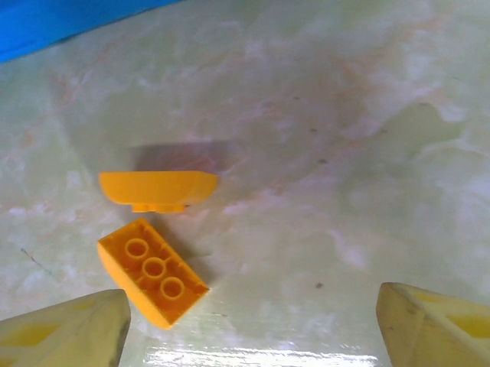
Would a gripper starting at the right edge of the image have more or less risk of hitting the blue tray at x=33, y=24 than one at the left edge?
less
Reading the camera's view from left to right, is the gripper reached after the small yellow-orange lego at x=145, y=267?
yes
